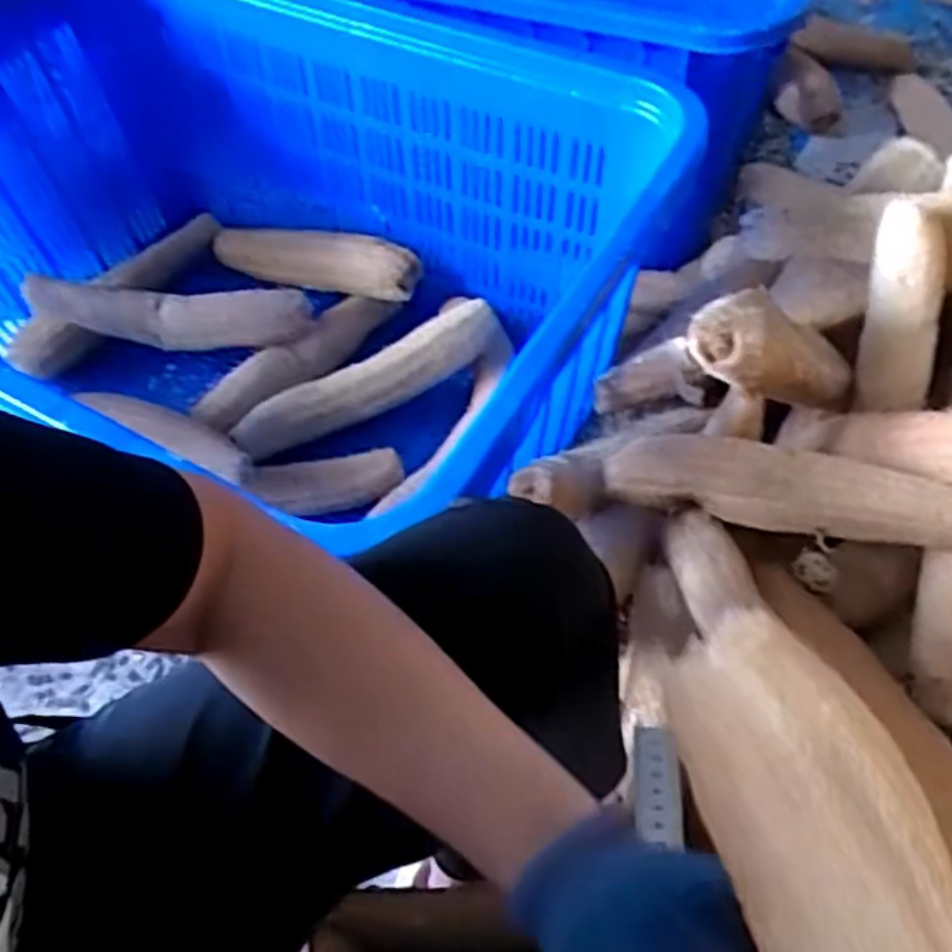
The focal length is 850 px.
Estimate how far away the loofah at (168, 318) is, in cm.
108.2
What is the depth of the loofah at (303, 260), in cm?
114.1
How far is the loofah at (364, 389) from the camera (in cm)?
100.6
